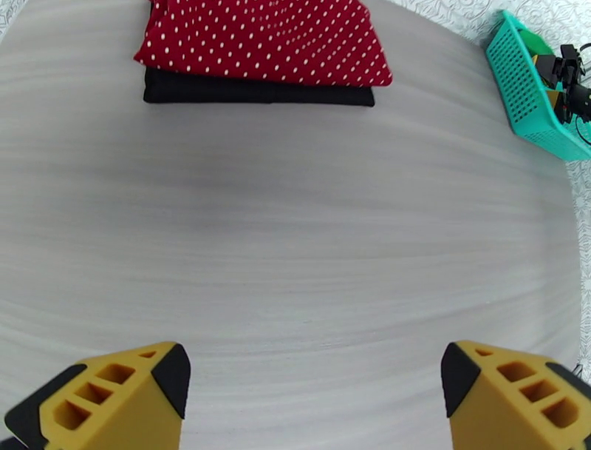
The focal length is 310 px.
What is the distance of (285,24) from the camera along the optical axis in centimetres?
25.6

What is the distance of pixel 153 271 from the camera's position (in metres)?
0.213

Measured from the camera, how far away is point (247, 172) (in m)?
0.259

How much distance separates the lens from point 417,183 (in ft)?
1.076

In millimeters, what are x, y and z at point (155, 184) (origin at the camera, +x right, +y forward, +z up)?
(-121, 227, 27)

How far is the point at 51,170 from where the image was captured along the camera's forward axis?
0.191 meters

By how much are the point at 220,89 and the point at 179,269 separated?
0.154m

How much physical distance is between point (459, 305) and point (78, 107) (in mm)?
449

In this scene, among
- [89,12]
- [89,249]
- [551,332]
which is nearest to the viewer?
[89,249]

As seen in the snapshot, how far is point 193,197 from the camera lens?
23.7 cm

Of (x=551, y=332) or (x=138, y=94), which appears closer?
(x=138, y=94)

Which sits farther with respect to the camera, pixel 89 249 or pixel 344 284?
pixel 344 284

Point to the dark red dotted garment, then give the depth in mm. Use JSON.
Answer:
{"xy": [266, 41], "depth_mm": 244}

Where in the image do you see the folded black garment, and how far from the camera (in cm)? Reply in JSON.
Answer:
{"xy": [258, 92], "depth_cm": 26.0}

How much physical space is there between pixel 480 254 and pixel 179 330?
0.349 m

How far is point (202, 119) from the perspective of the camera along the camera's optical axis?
25.3cm

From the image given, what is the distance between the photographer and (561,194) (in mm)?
519

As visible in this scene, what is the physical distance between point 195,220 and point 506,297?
40.4 cm

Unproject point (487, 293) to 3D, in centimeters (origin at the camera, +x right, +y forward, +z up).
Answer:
(23.5, 34.1, -9.7)
